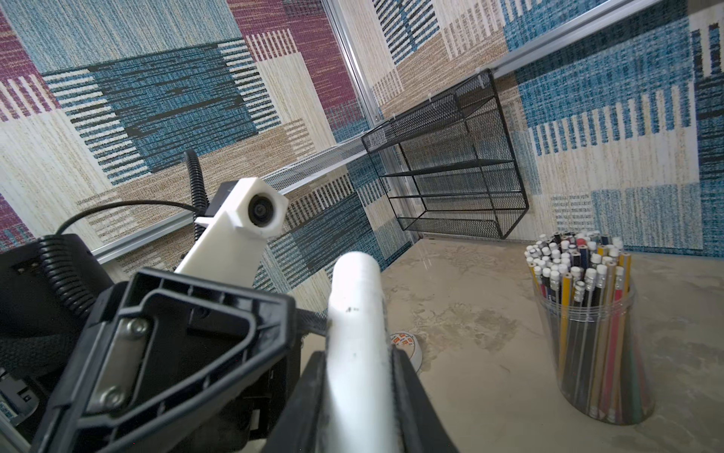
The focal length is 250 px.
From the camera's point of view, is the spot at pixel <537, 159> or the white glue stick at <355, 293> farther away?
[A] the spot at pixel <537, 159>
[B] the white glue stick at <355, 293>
A
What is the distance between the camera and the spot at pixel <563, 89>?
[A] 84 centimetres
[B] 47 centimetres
B
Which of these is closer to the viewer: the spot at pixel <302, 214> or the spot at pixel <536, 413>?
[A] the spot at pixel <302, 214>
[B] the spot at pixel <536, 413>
B
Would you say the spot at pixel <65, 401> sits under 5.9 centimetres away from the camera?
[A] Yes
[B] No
B
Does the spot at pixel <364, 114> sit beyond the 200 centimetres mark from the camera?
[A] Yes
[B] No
B
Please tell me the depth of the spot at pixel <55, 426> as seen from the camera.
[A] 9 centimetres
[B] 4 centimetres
A
